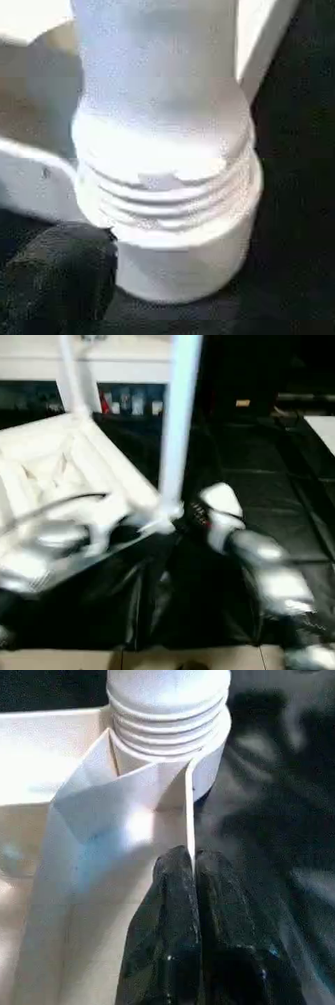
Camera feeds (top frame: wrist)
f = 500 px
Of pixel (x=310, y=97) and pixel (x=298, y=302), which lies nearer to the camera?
pixel (x=298, y=302)

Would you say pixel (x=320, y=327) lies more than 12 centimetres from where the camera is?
Yes

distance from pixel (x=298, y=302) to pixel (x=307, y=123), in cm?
10.2

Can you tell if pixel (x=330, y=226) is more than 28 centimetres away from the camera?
No

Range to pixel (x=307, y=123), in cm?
24.9

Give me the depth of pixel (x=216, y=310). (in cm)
18.4

